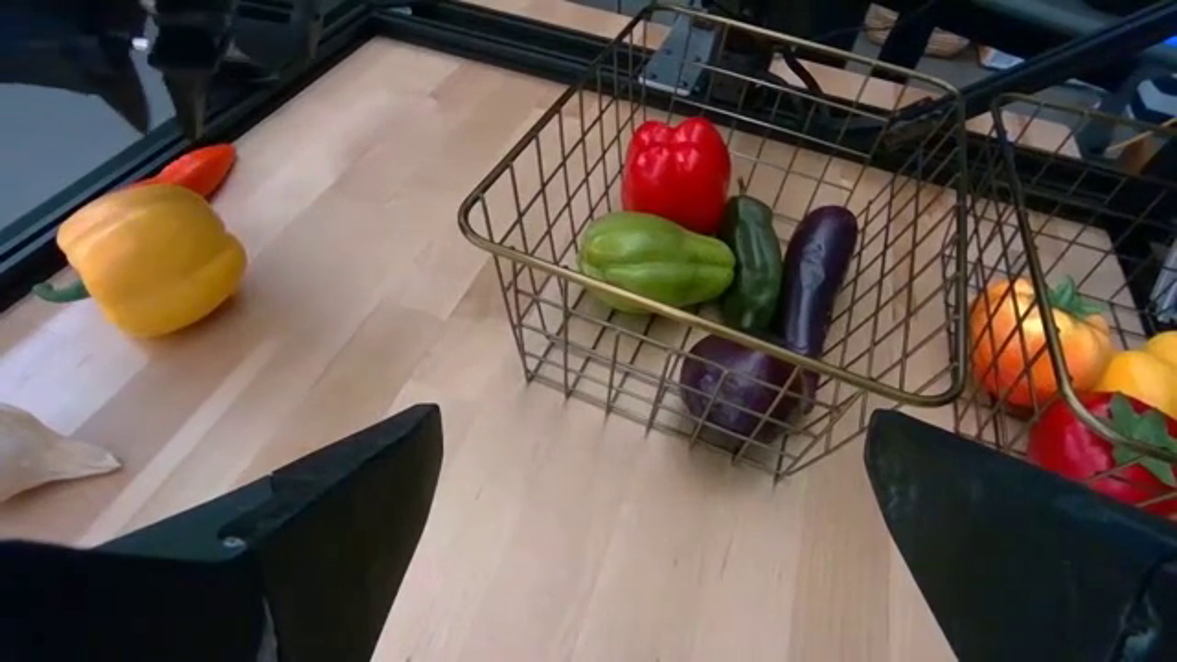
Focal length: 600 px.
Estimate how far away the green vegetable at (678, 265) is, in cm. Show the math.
Actual span ≈ 9.5 cm
Opposite edges: (586, 233), (730, 284)
Span in pixels = √((730 − 586)² + (284 − 233)²) = 153 px
Distance = focal length × actual span / span in pixels = 600 × 9.5 / 153 = 37.3 cm
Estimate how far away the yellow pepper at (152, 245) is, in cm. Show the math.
Actual span ≈ 8.1 cm
Opposite edges: (120, 326), (177, 186)
Span in pixels = √((177 − 120)² + (326 − 186)²) = 151 px
Distance = focal length × actual span / span in pixels = 600 × 8.1 / 151 = 32.2 cm
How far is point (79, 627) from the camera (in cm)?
4.4
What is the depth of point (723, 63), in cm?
53.0
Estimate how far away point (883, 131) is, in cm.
48.2
